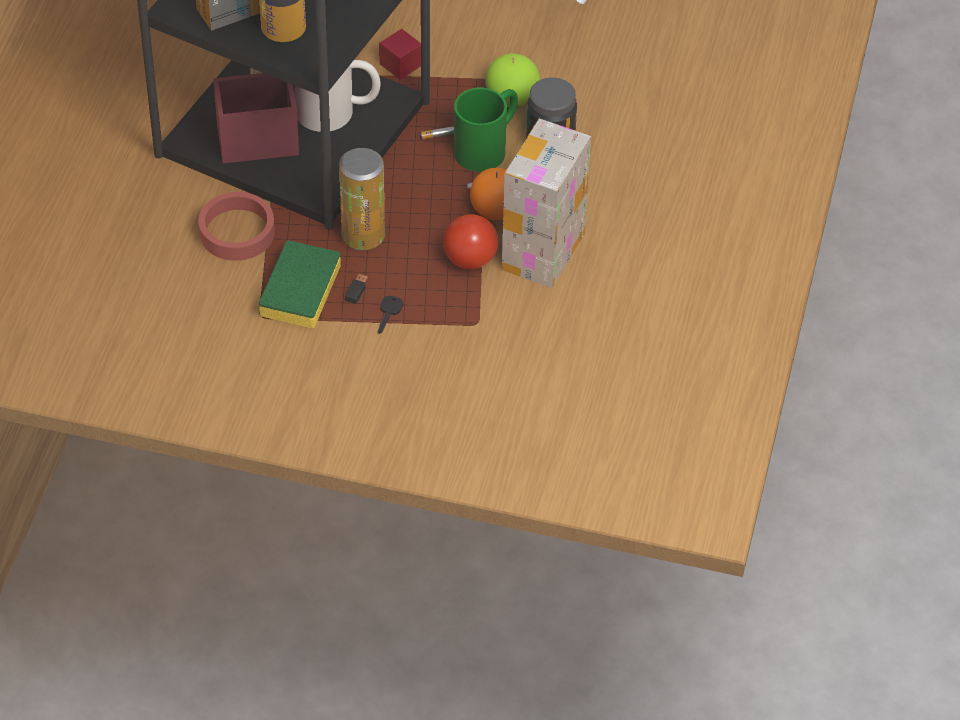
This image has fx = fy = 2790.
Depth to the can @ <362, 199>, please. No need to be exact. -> That's 3.3m.
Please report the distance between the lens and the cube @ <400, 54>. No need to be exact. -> Around 3.6m.
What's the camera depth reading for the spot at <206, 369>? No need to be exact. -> 3.3m.
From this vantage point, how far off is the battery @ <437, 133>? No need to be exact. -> Maybe 3.5m.
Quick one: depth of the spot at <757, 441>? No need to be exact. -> Roughly 3.2m.
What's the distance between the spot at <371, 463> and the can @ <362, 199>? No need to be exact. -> It comes to 0.3m.
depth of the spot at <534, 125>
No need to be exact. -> Looks like 3.5m.
